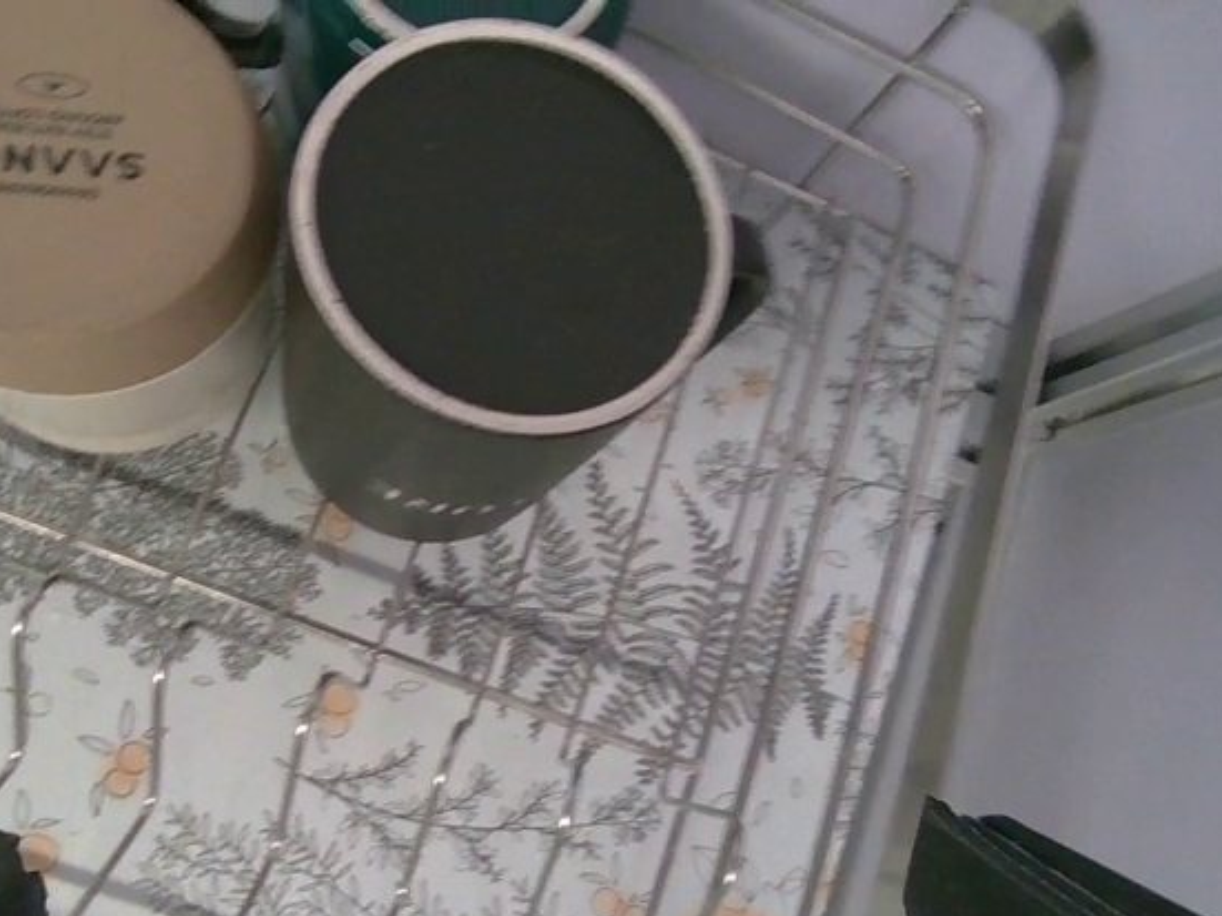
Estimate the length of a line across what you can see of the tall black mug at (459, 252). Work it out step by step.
Actual span ≈ 7.8 cm
Opposite edges: (326, 98), (614, 433)
Span in pixels = √((614 − 326)² + (433 − 98)²) = 442 px
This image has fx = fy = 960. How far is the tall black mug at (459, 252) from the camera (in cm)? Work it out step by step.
Distance = focal length × actual span ÷ span in pixels = 960 × 7.8 ÷ 442 = 16.9 cm
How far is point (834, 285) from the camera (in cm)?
34.1
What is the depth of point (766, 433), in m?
0.328
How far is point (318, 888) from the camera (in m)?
0.281
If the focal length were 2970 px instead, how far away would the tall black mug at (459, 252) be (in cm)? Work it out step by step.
Distance = focal length × actual span ÷ span in pixels = 2970 × 7.8 ÷ 442 = 52.4 cm
